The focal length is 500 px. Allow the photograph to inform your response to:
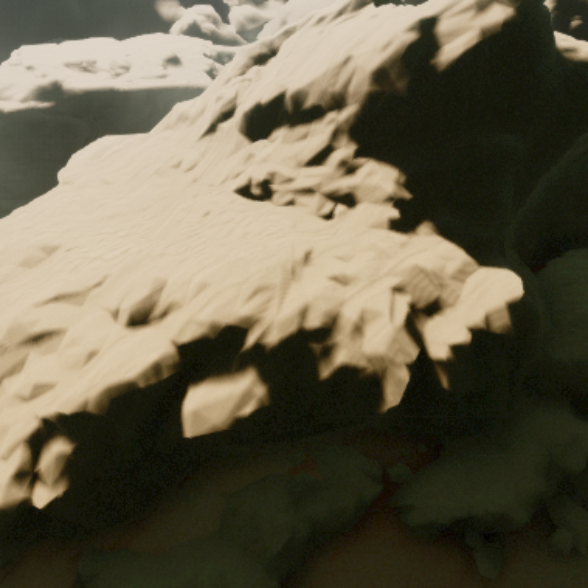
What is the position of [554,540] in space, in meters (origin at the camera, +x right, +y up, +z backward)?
(5.45, -5.18, -11.53)

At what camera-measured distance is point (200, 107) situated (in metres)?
21.1

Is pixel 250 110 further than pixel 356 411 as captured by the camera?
Yes

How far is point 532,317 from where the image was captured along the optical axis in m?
11.5

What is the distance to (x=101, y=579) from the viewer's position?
11.5 m

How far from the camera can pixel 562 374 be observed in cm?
1410

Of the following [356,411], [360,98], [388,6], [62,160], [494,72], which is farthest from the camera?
[62,160]

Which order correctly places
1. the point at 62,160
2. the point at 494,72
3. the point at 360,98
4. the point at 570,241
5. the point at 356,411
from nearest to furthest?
the point at 356,411 → the point at 494,72 → the point at 360,98 → the point at 570,241 → the point at 62,160

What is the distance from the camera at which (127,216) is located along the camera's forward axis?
56.8 ft

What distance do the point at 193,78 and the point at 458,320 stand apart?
42612 mm

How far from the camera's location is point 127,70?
46540 mm

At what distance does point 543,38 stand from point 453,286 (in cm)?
633

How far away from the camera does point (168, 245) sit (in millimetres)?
13713

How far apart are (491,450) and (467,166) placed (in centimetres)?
694

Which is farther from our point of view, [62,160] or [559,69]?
[62,160]

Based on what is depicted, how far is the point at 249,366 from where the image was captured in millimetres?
10925

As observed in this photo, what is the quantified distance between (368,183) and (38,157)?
4067 cm

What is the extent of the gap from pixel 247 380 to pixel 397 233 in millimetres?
5243

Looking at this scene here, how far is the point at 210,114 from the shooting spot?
748 inches

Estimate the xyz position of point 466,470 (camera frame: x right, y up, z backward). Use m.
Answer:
(3.91, -4.04, -12.25)

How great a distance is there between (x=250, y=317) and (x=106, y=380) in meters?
3.75

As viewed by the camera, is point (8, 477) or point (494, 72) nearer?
point (8, 477)

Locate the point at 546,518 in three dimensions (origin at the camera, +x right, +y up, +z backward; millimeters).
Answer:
(5532, -4940, -12015)
